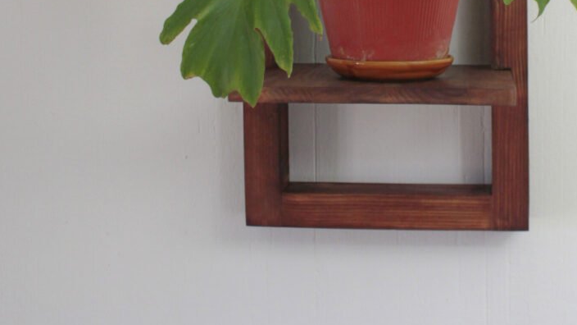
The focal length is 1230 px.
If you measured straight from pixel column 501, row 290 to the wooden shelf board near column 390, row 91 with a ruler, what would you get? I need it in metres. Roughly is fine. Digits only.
0.27
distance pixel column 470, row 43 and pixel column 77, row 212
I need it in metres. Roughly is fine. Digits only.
0.41
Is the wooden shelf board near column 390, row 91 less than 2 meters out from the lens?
yep
